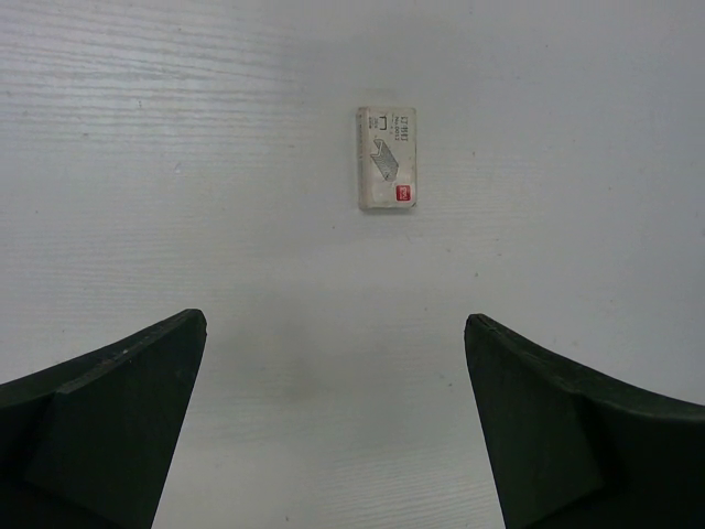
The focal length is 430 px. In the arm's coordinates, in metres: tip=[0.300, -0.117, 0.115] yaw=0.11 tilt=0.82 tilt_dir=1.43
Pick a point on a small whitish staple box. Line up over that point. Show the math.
Small whitish staple box: at (386, 127)
Spot straight below the gripper: (293, 283)
Error right in the image ≈ 0.048 m
Error up in the image ≈ 0.086 m
Image right, in the arm's axes = (cos(yaw), sin(yaw)) = (cos(0.11), sin(0.11)) = (0.994, 0.110)
Image up, in the arm's axes = (-sin(yaw), cos(yaw)) = (-0.110, 0.994)
Move = error right × image right + error up × image up = 0.048 × (0.994, 0.110) + 0.086 × (-0.110, 0.994) = (0.038, 0.091) m
Goal = tip + move = (0.300, -0.117) + (0.038, 0.091) = (0.338, -0.026) m
Length of the move = √(0.038² + 0.091²) = 0.099 m
Lined up before the move (within 0.02 m)? 0.099 ≥ 0.02, so no
